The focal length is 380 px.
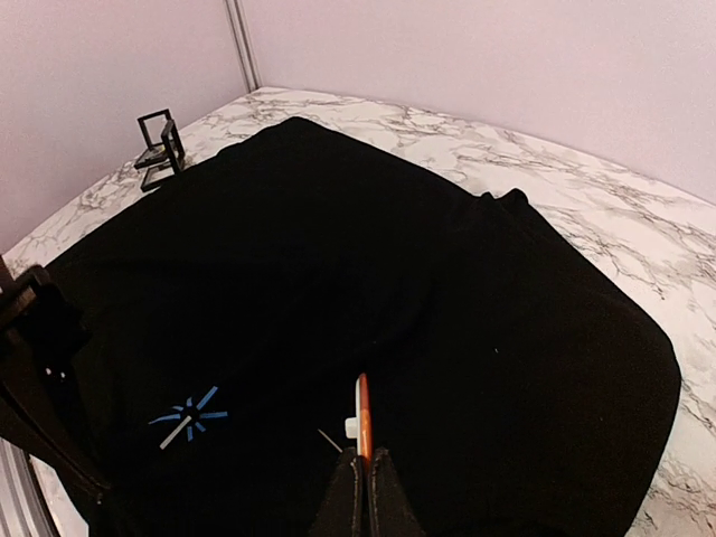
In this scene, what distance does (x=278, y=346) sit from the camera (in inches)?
11.66

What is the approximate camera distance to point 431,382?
25.7 cm

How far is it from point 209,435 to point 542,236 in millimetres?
338

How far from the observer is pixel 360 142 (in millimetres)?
529

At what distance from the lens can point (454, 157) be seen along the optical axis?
18.63 inches

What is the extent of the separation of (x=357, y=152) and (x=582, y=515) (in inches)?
18.66

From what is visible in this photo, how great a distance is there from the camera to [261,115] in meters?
0.677

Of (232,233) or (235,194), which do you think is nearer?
(232,233)

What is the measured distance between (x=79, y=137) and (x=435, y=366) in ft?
2.477

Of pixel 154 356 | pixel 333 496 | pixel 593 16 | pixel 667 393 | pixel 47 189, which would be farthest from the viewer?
pixel 47 189

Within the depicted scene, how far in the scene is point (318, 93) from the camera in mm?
723

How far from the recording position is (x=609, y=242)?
33.2 cm

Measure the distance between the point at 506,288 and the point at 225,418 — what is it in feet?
0.806

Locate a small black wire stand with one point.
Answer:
[160, 137]

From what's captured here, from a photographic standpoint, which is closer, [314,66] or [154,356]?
[154,356]

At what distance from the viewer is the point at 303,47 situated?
2.213ft

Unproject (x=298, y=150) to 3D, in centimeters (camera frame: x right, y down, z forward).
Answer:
(-8.9, -16.9, 53.3)

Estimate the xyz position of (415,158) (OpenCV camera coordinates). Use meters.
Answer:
(0.073, -0.142, 0.483)

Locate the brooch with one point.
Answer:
(364,417)
